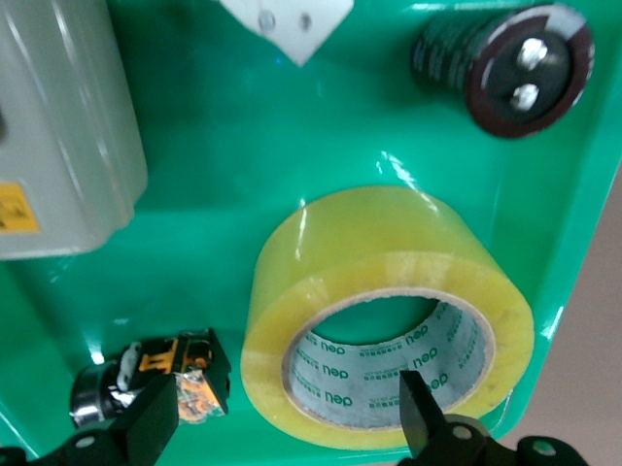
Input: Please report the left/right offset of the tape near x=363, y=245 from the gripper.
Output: Right: 0.026 meters
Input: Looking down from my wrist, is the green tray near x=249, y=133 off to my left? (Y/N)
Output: Y
